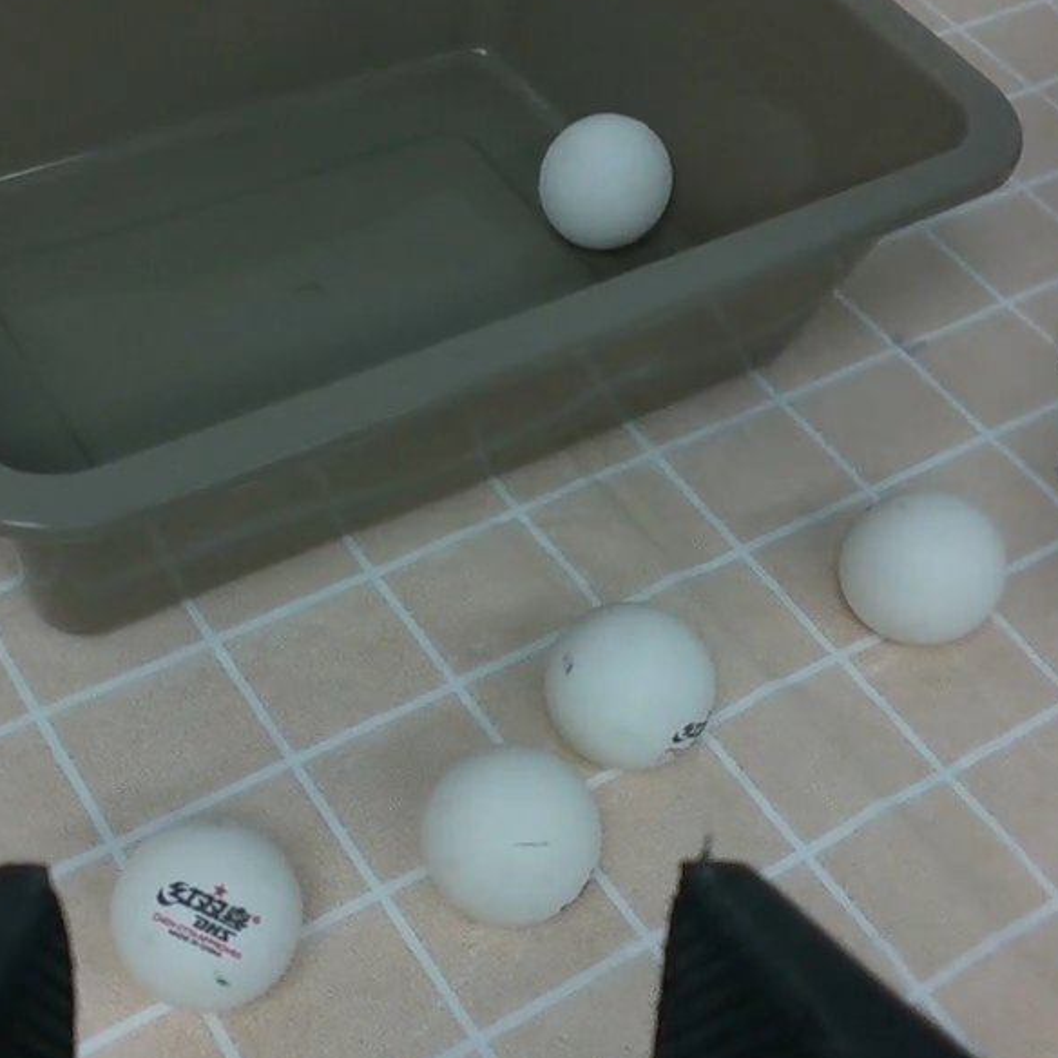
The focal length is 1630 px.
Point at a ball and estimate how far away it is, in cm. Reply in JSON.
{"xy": [205, 895], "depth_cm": 31.7}
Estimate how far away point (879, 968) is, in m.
0.37
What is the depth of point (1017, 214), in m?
0.57
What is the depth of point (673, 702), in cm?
36.7
